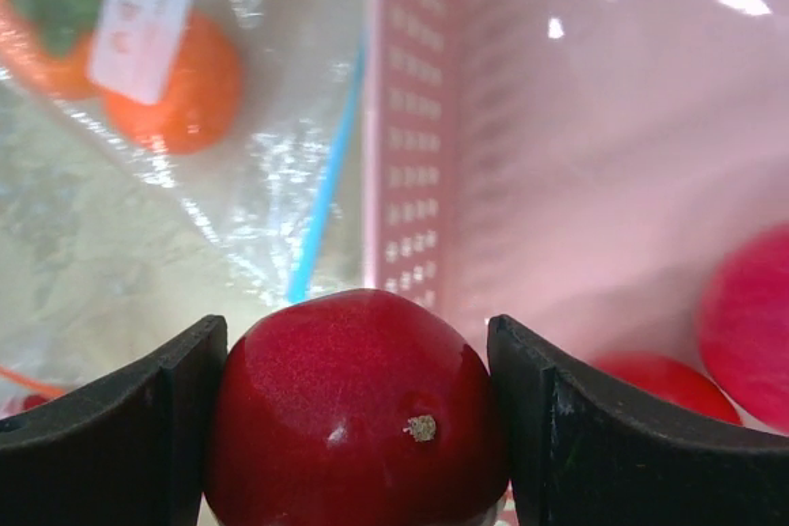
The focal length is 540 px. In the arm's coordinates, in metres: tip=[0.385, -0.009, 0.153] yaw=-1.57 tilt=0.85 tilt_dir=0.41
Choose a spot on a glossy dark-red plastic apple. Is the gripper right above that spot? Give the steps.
Glossy dark-red plastic apple: pixel (357, 434)
Spot straight below the gripper: (358, 327)
Gap right in the picture ≈ 0.020 m
Gap up in the picture ≈ -0.009 m
Picture right, in the arm's axes = (cos(yaw), sin(yaw)) = (cos(-1.57), sin(-1.57)) = (0.001, -1.000)
Picture up, in the arm's axes = (-sin(yaw), cos(yaw)) = (1.000, 0.001)
Move = gap right × picture right + gap up × picture up = 0.020 × (0.001, -1.000) + (-0.009) × (1.000, 0.001) = (-0.009, -0.020) m
Target = tip + move = (0.385, -0.009) + (-0.009, -0.020) = (0.376, -0.029) m
Length of the move = √((-0.009)² + (-0.020)²) = 0.022 m
Lined up (within 0.02 m)? 0.022 ≥ 0.02, so no
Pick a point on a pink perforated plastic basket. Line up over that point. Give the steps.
Pink perforated plastic basket: pixel (572, 142)
Spot straight below the gripper: (358, 327)
Gap right in the picture ≈ 0.045 m
Gap up in the picture ≈ 0.061 m
Picture right, in the arm's axes = (cos(yaw), sin(yaw)) = (cos(-1.57), sin(-1.57)) = (0.001, -1.000)
Picture up, in the arm's axes = (-sin(yaw), cos(yaw)) = (1.000, 0.001)
Move = gap right × picture right + gap up × picture up = 0.045 × (0.001, -1.000) + 0.061 × (1.000, 0.001) = (0.061, -0.045) m
Target = tip + move = (0.385, -0.009) + (0.061, -0.045) = (0.446, -0.054) m
Length of the move = √(0.061² + (-0.045)²) = 0.076 m
Lined up before the move (within 0.02 m)? 0.076 ≥ 0.02, so no
